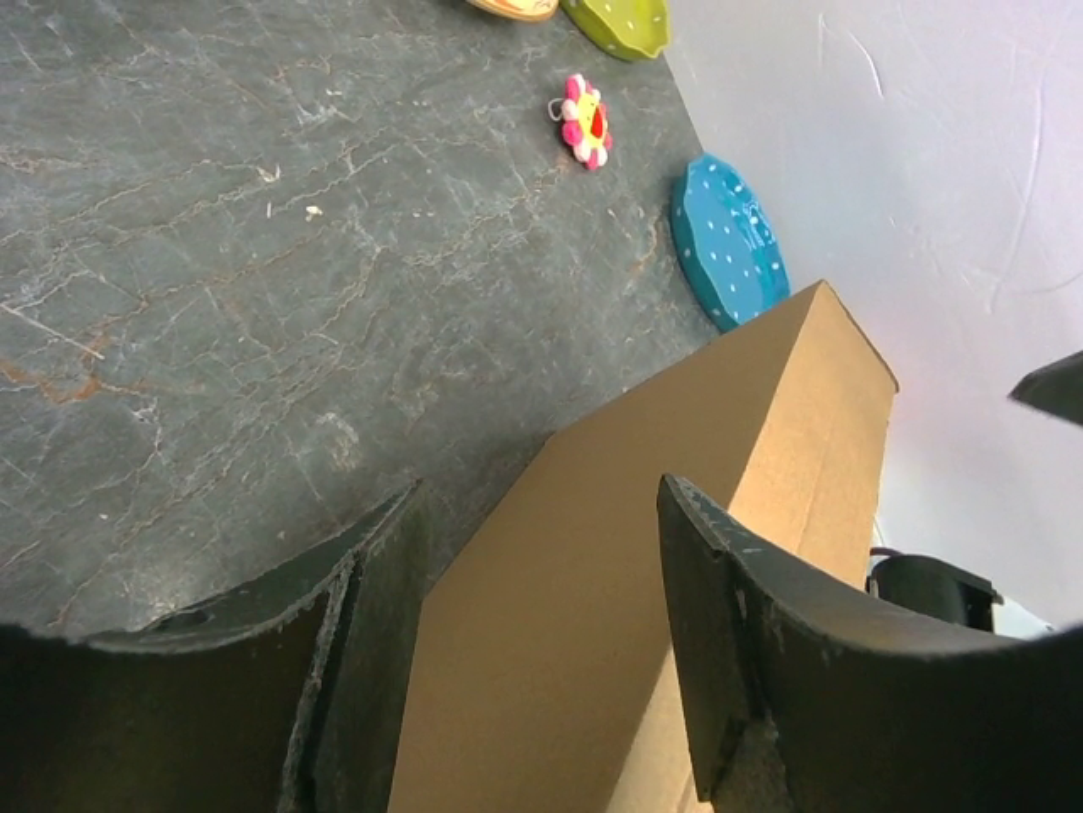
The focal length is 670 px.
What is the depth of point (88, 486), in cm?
22.4
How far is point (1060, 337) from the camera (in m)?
0.61
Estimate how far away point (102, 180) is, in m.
0.25
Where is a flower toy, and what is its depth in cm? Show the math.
Pixel: (584, 131)
Edges: (575, 75), (593, 170)
Span in pixels = √((593 - 575)² + (170 - 75)²) = 97 px
Actual span ≈ 6.8 cm
Depth = focal length · actual span / span in pixels = 670 · 6.8 / 97 = 47.0 cm
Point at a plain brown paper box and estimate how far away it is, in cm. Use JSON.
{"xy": [544, 703], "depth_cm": 16.2}
